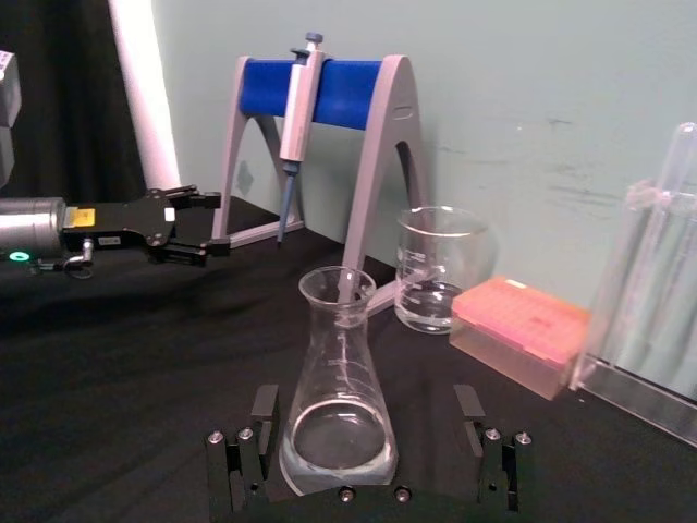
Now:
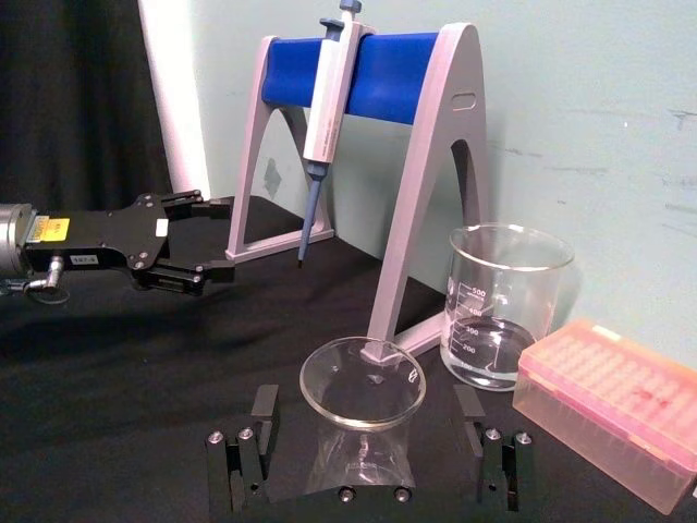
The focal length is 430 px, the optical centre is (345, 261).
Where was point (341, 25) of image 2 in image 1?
[307, 53]
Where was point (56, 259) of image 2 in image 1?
[87, 240]
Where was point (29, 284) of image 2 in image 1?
[69, 260]
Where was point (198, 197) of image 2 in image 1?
[195, 191]
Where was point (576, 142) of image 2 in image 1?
[488, 141]
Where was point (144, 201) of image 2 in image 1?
[151, 194]
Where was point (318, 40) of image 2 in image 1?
[288, 63]
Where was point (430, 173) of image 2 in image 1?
[380, 167]
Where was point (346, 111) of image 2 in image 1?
[313, 120]
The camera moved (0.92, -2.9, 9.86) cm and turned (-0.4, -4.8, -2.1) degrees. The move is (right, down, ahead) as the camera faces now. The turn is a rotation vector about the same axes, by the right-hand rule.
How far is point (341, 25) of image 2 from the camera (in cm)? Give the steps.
Match in image 1: (307, 53)
Lens distortion: small
Corrected for the turn = (307, 53) rotated by (0.4, 4.8, 2.1) degrees = (351, 49)
Shift in y = 49 - 25 = 24 px
Pixels from centre = 49 - 261 = -212 px
Depth = (focal length * move down - pixels from centre * move ahead) / shift = (430 * (-2.9) - (-212) * 9.86) / 24 = (-1247 - (-2090.32)) / 24 = 843.32 / 24 = 35.1 cm
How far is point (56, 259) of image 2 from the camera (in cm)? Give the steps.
Match in image 1: (87, 240)
Lens distortion: small
Corrected for the turn = (87, 240) rotated by (0.4, 4.8, 2.1) degrees = (135, 230)
Shift in x = 135 - 56 = 79 px
Pixels from centre = 135 - 345 = -210 px
Depth = (focal length * move right - pixels from centre * move ahead) / shift = (430 * 0.92 - (-210) * 9.86) / 79 = (395.6 - (-2070.6)) / 79 = 2466.2 / 79 = 31.2 cm
